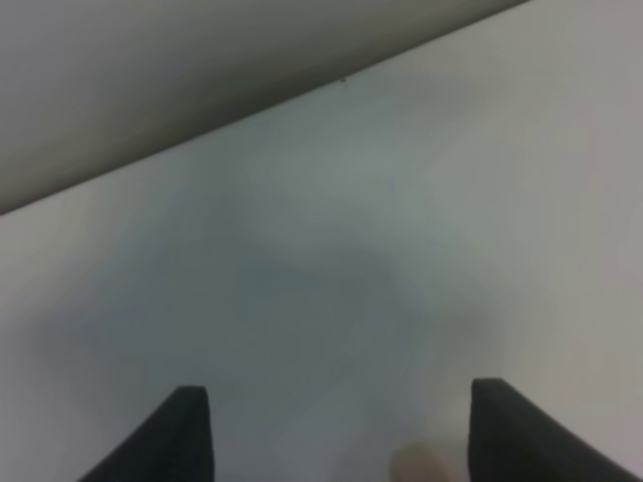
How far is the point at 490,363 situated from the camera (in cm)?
25.9

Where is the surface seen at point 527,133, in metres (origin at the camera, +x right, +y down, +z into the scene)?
(0.096, -0.049, 0.287)

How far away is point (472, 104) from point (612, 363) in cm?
13.1

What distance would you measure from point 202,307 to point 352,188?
87 millimetres

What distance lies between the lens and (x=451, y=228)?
27.9cm

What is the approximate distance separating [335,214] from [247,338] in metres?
0.069

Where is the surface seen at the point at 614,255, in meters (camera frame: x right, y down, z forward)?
(0.129, 0.007, 0.271)

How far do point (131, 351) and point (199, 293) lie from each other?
3.7 cm

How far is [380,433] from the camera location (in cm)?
24.9

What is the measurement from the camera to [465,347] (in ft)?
0.856

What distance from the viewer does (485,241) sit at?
27.6 centimetres

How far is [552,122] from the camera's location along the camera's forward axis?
0.287 meters

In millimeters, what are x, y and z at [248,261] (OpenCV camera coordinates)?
(-33, 10, 275)

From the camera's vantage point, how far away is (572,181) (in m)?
0.279

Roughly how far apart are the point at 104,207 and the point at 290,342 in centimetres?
10.8

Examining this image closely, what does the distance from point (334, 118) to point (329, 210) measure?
0.047m

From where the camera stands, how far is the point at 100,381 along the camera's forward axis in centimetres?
25.9

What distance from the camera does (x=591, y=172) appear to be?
0.278 m
